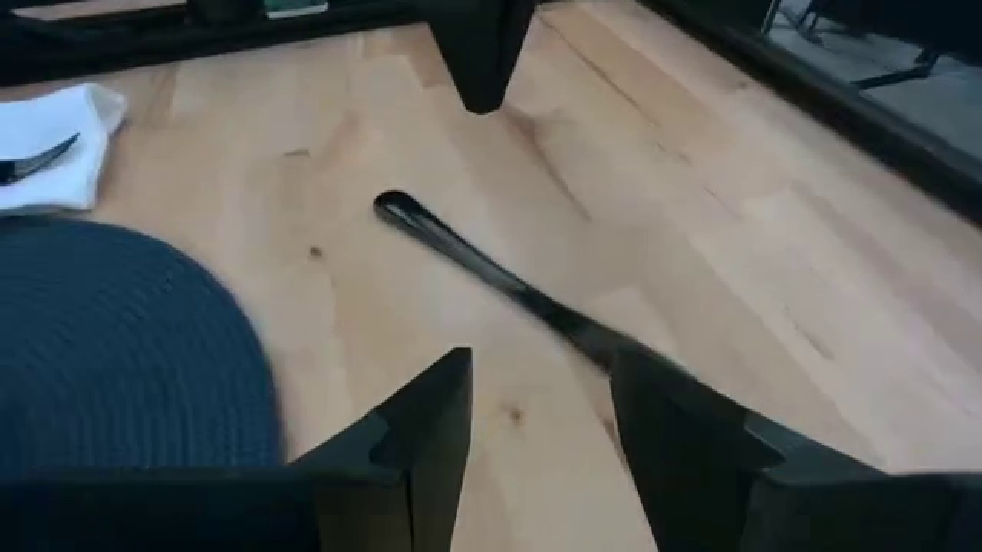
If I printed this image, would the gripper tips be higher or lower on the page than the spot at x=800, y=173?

lower

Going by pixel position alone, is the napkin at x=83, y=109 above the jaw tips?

yes

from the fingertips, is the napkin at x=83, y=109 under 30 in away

yes

